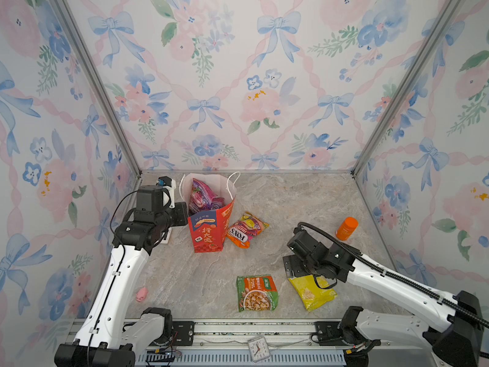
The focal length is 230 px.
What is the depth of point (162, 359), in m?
0.74
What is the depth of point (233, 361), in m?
0.71
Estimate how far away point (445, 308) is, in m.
0.42
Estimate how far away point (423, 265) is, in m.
0.82
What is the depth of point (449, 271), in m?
0.72
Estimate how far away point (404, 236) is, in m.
0.93
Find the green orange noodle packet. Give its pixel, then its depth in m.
(255, 293), 0.833 m
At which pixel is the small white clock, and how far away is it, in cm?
(259, 350), 70.8 cm
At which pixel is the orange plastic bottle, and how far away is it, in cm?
(344, 231), 92.8 cm
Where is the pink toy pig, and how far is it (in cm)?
(141, 295), 81.5 cm
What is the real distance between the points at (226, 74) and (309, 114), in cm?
40.2
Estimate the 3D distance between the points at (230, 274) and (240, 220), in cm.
24.5
